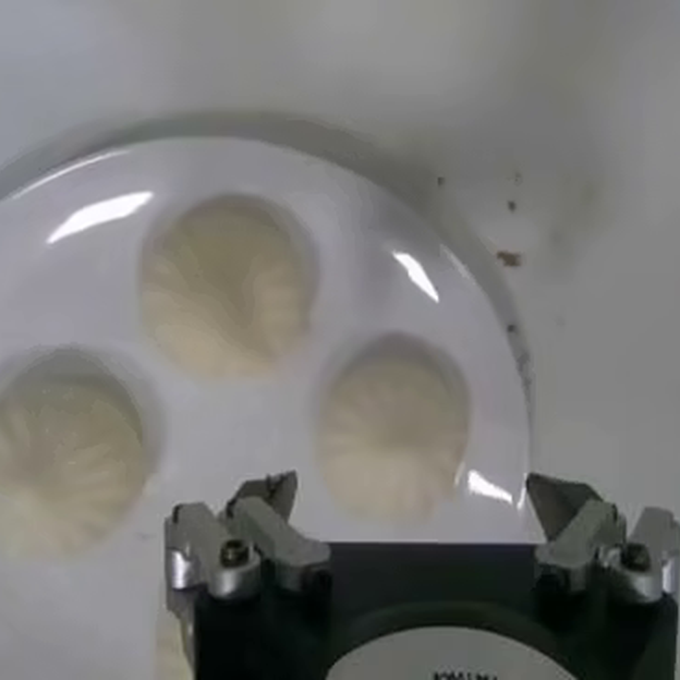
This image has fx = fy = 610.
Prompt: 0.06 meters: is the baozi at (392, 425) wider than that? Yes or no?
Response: yes

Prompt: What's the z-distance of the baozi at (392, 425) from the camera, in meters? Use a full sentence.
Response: The baozi at (392, 425) lies at roughly 0.324 meters from the camera.

